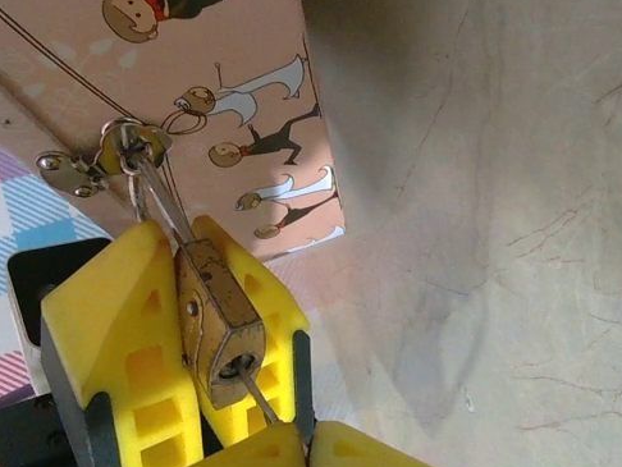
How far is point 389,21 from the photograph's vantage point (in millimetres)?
176

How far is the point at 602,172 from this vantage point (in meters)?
0.110

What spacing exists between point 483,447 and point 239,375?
0.468ft

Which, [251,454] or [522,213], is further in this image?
[522,213]

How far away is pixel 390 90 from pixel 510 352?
0.336 ft

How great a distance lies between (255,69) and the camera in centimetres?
13.5

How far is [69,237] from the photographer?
2.532 feet

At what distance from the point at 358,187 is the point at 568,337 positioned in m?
0.136

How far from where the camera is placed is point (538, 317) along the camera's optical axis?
0.478ft

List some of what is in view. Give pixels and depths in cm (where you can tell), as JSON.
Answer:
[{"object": "key", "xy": [264, 401]}, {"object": "padlock", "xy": [214, 321], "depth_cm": 9.8}]

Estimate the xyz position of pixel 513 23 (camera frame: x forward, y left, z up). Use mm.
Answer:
(122, -48, 49)

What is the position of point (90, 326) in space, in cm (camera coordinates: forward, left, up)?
(10.6, 4.7, -2.0)

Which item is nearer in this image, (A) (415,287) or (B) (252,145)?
(B) (252,145)

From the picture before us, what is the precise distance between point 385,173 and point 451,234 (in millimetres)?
49

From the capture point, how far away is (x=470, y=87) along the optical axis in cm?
14.4

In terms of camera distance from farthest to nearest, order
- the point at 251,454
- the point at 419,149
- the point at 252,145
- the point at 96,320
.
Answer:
the point at 419,149 → the point at 252,145 → the point at 96,320 → the point at 251,454

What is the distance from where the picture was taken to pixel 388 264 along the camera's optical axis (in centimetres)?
24.7

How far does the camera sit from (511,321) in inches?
6.28
